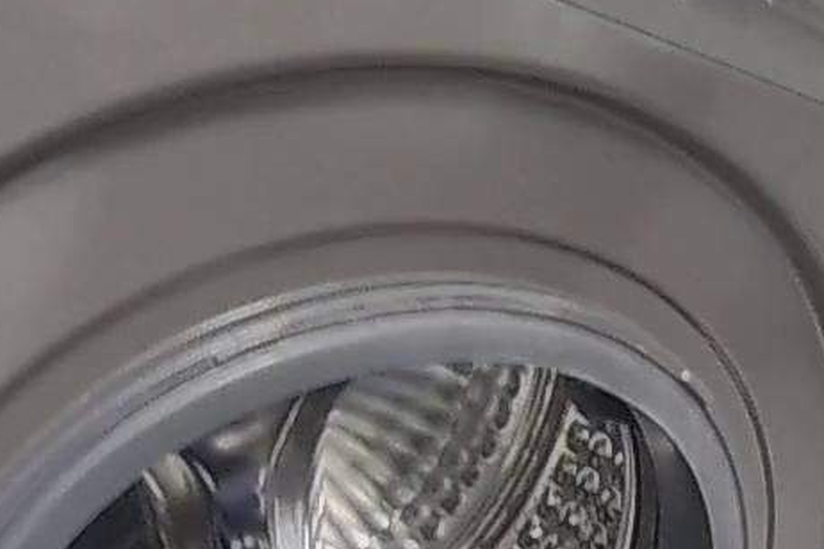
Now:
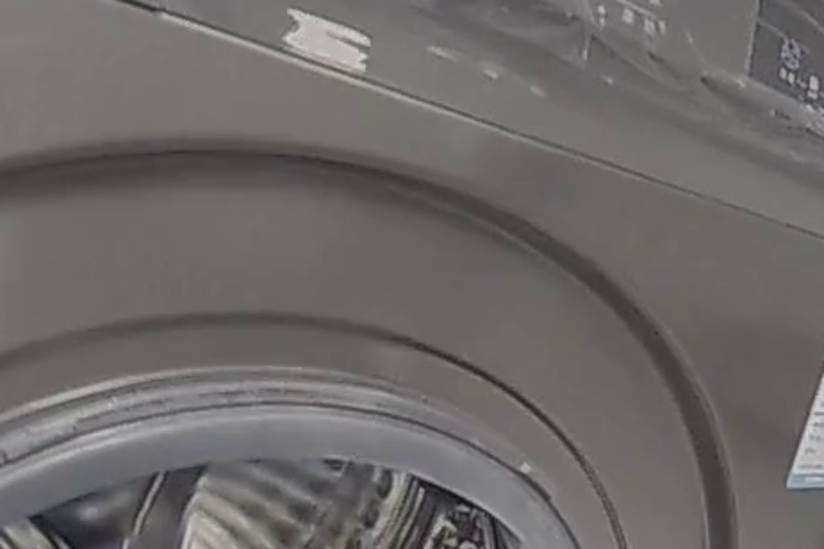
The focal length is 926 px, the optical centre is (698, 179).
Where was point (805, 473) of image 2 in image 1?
out of view
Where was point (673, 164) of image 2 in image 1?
out of view
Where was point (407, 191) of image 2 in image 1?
[585, 105]
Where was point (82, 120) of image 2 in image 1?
[292, 34]
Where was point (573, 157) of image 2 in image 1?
[736, 74]
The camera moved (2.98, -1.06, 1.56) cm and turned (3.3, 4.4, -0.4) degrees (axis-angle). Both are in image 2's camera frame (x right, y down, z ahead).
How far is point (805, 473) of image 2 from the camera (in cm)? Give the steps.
In image 1: out of view, so can't triangulate
Depth ≈ 43.8 cm
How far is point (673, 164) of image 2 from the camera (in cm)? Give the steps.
In image 1: out of view, so can't triangulate
Depth ≈ 33.5 cm
